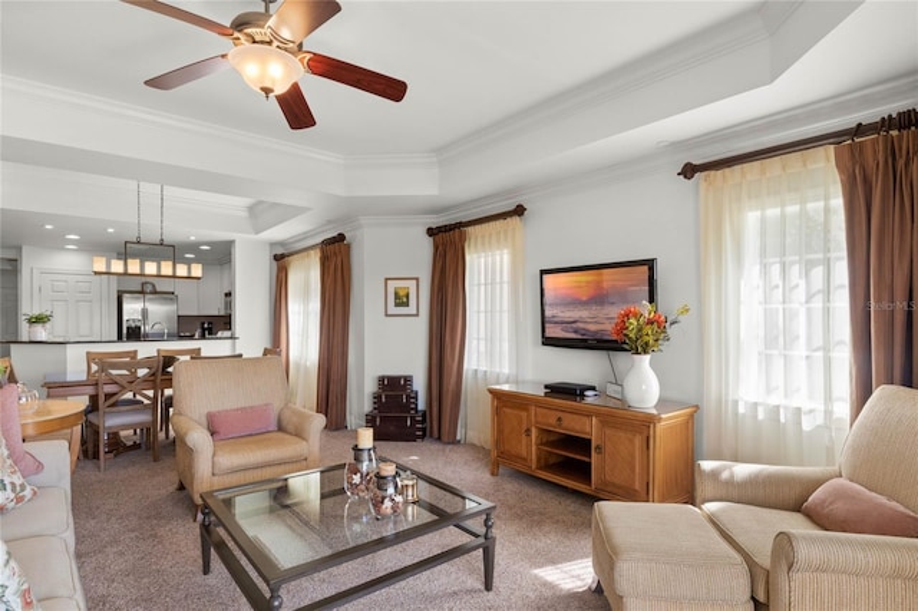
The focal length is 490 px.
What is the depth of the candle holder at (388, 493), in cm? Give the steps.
Edges: (381, 461), (389, 515)
Physical span ≈ 25.5 cm
Span in the image = √((389 - 381)² + (515 - 461)²) = 55 px
Distance = focal length × physical span / span in the image = 490 × 25.5 / 55 = 227.2 cm
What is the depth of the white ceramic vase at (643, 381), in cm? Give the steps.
Edges: (641, 353), (641, 409)
Physical span ≈ 34.8 cm
Span in the image = 409 - 353 = 56 px
Distance = focal length × physical span / span in the image = 490 × 34.8 / 56 = 304.5 cm
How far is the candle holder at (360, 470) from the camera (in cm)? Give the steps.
Edges: (363, 448), (356, 496)
Physical span ≈ 24.1 cm
Span in the image = √((363 - 356)² + (496 - 448)²) = 49 px
Distance = focal length × physical span / span in the image = 490 × 24.1 / 49 = 241.0 cm
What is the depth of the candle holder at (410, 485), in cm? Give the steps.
Edges: (408, 471), (409, 503)
Physical span ≈ 15.2 cm
Span in the image = √((409 - 408)² + (503 - 471)²) = 32 px
Distance = focal length × physical span / span in the image = 490 × 15.2 / 32 = 232.8 cm
